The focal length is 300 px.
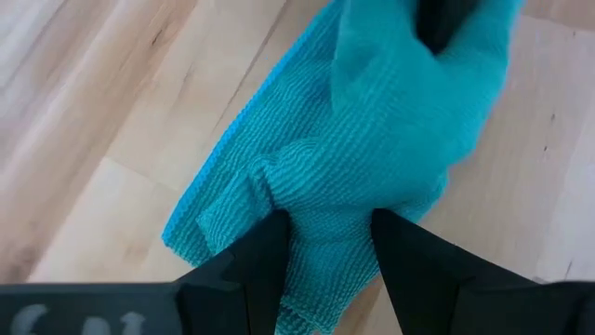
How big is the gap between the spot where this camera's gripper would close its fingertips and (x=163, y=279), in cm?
6.8

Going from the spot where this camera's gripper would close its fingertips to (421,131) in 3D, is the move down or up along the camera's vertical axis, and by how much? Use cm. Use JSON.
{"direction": "up", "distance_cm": 3.1}

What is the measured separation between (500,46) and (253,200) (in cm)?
9.6

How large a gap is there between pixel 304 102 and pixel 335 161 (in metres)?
0.028

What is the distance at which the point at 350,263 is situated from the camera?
0.324ft

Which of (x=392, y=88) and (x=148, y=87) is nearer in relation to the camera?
(x=392, y=88)

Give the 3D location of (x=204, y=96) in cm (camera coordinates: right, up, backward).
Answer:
(-4.3, 3.3, -13.4)

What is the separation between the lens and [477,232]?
10.5 centimetres

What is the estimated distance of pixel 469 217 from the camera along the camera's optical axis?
106 millimetres

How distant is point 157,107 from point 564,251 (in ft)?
0.547

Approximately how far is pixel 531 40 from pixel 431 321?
0.117 meters

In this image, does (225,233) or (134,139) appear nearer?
(225,233)

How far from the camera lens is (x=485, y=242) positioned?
0.340 ft

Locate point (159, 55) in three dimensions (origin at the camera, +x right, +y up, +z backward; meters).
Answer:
(-0.067, 0.055, -0.142)

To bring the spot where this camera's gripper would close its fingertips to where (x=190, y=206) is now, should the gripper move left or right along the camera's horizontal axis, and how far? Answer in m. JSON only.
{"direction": "left", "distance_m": 0.049}

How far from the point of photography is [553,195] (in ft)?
0.340

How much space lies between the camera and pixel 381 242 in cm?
9.4

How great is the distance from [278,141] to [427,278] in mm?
63

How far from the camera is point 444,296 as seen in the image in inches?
2.42

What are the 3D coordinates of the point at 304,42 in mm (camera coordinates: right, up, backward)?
(2, 48, -112)

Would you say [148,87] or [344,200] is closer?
[344,200]

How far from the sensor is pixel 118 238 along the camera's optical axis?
0.405 feet

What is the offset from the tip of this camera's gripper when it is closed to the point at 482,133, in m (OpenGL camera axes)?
(0.058, 0.033, -0.003)

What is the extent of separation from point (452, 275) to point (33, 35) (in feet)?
0.712

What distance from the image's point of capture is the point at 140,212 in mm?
125
